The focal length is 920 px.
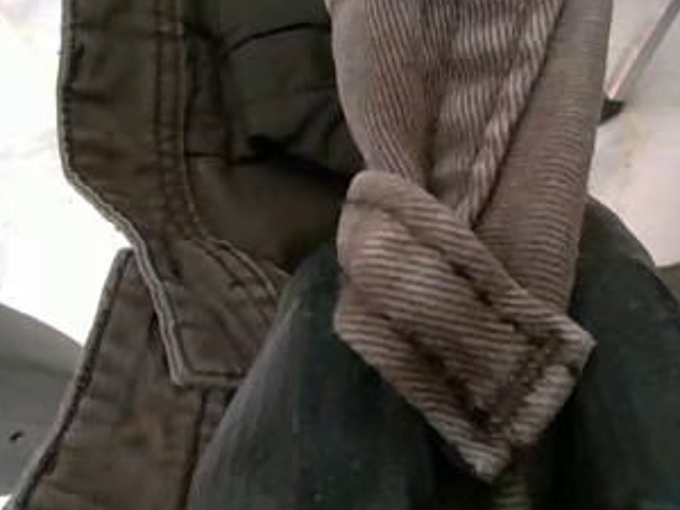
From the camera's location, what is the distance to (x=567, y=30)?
0.077 metres

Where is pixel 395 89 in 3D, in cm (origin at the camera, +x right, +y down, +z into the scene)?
(0.4, -1.3, 7.3)

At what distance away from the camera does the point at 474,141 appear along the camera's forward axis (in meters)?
0.071

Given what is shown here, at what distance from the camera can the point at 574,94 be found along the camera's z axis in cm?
7.5

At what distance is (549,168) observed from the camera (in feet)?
0.233

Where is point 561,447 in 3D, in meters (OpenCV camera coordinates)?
(0.015, 0.013, 0.060)

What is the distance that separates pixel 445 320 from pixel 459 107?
20 millimetres

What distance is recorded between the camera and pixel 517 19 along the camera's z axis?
7.6 cm

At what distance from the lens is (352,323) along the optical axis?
0.061 m

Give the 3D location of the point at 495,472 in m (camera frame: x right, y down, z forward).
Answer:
(0.010, 0.014, 0.059)

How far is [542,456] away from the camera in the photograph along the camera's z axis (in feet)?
0.199

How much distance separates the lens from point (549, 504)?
0.199ft

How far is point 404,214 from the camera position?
6.4 cm
